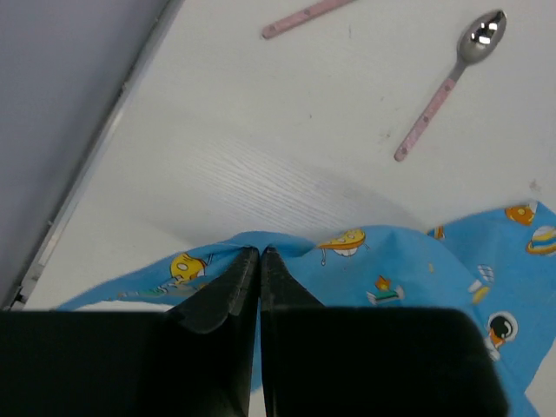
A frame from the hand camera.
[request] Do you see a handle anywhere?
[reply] Yes.
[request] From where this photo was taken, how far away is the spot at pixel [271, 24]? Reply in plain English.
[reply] Relative to the camera, the spot at pixel [271, 24] sits at a depth of 39.7 centimetres.
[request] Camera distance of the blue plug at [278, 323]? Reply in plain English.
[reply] I don't see any blue plug in this image.
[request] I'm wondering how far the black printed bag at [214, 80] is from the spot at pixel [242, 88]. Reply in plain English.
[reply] This image doesn't seem to have a black printed bag in it.
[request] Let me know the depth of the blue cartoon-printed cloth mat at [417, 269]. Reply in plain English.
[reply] The camera sees the blue cartoon-printed cloth mat at [417, 269] at a depth of 35.5 centimetres.
